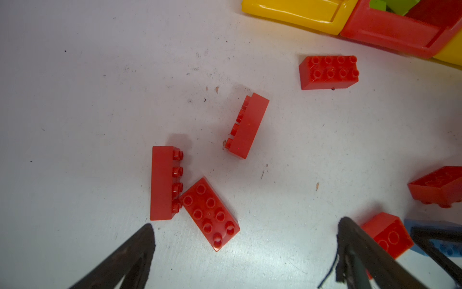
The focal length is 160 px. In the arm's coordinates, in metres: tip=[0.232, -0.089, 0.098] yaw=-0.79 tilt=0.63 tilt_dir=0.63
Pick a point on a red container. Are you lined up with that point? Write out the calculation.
Red container: at (417, 33)
Going straight down, the gripper lands at: (222, 207)
Error right in the picture ≈ 0.222 m
Error up in the picture ≈ 0.179 m
Picture right, in the arm's axes = (cos(yaw), sin(yaw)) = (cos(-0.79), sin(-0.79)) = (0.704, -0.710)
Picture up, in the arm's axes = (-sin(yaw), cos(yaw)) = (0.710, 0.704)
Move = error right × picture right + error up × picture up = 0.222 × (0.704, -0.710) + 0.179 × (0.710, 0.704) = (0.283, -0.032) m
New position = tip + move = (0.232, -0.089) + (0.283, -0.032) = (0.515, -0.121) m
Length of the move = √(0.283² + (-0.032)²) = 0.285 m
Lined up (within 0.02 m)? 0.285 ≥ 0.02, so no
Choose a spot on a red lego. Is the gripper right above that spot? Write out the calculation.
Red lego: at (326, 72)
Going straight down, the gripper lands at: (222, 207)
Error right in the picture ≈ 0.120 m
Error up in the picture ≈ 0.138 m
Picture right, in the arm's axes = (cos(yaw), sin(yaw)) = (cos(-0.79), sin(-0.79)) = (0.704, -0.710)
Picture up, in the arm's axes = (-sin(yaw), cos(yaw)) = (0.710, 0.704)
Move = error right × picture right + error up × picture up = 0.120 × (0.704, -0.710) + 0.138 × (0.710, 0.704) = (0.182, 0.012) m
New position = tip + move = (0.232, -0.089) + (0.182, 0.012) = (0.414, -0.077) m
Length of the move = √(0.182² + 0.012²) = 0.182 m
Lined up (within 0.02 m)? 0.182 ≥ 0.02, so no
